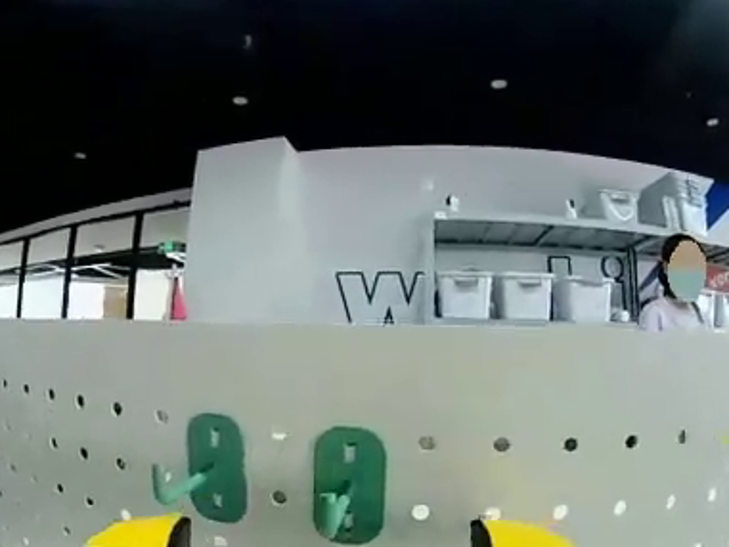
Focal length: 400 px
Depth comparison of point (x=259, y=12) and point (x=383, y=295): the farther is point (x=383, y=295).
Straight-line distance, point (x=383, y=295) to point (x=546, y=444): 2.53 m.
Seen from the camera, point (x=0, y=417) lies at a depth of 0.16 m.
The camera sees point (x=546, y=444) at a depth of 0.12 m.
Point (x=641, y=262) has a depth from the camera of 2.40 m.
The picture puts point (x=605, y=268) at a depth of 2.45 m.
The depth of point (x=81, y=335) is 0.15 m.
